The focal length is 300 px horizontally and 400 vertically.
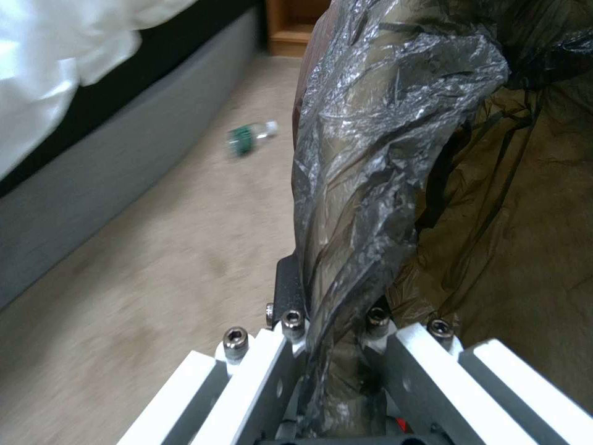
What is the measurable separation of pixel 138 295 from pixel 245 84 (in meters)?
0.776

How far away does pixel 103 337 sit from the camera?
59.5 centimetres

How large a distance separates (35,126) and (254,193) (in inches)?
18.43

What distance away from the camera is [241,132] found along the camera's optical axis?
93.5cm

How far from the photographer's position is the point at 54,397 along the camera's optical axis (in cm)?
53.0

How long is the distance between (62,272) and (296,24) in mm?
1275

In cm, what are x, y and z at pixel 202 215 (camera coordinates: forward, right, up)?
(78.9, -24.4, 1.9)

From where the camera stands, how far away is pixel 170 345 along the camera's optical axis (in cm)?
56.5

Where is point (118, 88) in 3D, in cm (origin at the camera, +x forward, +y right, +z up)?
(71.9, -42.6, 24.6)

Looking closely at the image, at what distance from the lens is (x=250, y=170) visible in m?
0.886

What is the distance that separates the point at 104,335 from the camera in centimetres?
59.7

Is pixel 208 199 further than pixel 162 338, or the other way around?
pixel 208 199

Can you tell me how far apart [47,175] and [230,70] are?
67.5 cm

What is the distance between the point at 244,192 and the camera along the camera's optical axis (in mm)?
832

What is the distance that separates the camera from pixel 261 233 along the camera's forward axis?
0.727 m

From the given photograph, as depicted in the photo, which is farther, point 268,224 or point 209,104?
point 209,104

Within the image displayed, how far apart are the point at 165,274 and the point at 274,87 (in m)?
0.723

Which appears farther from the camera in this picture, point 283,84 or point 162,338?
point 283,84

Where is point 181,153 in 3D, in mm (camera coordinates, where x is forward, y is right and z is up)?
(938, -355, 167)

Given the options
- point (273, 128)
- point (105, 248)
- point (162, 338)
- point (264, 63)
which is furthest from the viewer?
point (264, 63)

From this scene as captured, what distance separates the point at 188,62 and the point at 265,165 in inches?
13.12

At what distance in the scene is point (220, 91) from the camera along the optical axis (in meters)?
1.079

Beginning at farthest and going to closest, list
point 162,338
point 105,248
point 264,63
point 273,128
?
point 264,63 > point 273,128 > point 105,248 > point 162,338
